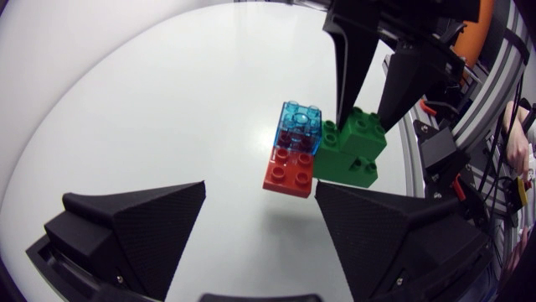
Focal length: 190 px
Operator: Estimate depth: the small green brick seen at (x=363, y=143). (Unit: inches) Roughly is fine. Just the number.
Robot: 5
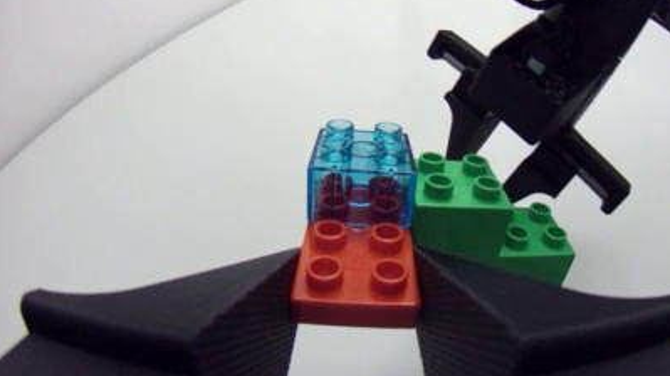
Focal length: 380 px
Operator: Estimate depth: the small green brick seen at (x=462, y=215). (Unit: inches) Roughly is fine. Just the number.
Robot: 4
